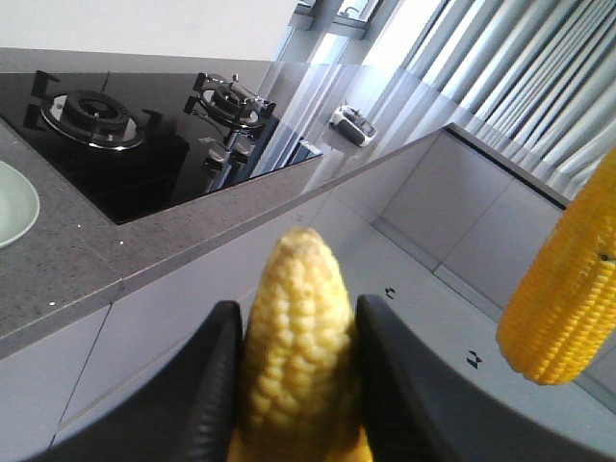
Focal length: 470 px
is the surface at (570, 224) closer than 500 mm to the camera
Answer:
yes
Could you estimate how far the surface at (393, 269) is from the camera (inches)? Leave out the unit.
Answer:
118
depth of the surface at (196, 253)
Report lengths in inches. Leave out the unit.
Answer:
31
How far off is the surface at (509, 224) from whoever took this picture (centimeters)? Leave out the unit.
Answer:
282
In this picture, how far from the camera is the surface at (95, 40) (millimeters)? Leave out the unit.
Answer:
1133
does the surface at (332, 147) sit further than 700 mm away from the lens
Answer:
yes
